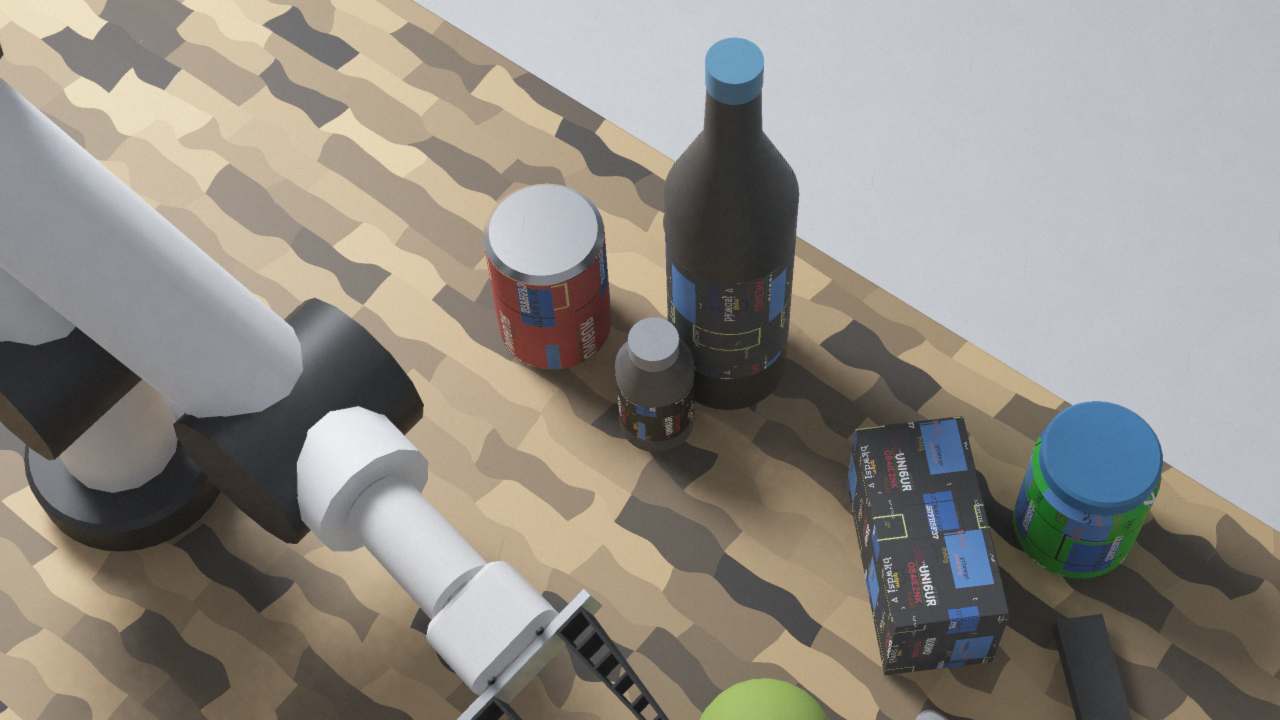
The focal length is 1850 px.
[request] Kindly provide the distance between pixel [51, 158] and the bottle at [655, 386].
(A) 37.5 cm (B) 18.0 cm
[reply] (A) 37.5 cm
[request] Estimate the distance that separates the box at [925, 546] and the can at [549, 275].
(A) 27.2 cm (B) 41.1 cm
[reply] (A) 27.2 cm
[request] Say the depth of the bottle at [655, 386].
(A) 109.9 cm (B) 63.6 cm
[reply] (A) 109.9 cm
[request] For this image, determine the depth of pixel [721, 365].
(A) 112.9 cm (B) 234.1 cm
[reply] (A) 112.9 cm
[request] Can you estimate how far pixel [73, 160] is from pixel [721, 365]?
(A) 40.8 cm (B) 23.2 cm
[reply] (A) 40.8 cm
[request] depth of the can at [549, 275]
(A) 67.0 cm (B) 110.2 cm (C) 40.7 cm
[reply] (B) 110.2 cm
[request] Camera-to-pixel [505, 133] range?
(A) 69.2 cm (B) 129.3 cm
[reply] (B) 129.3 cm
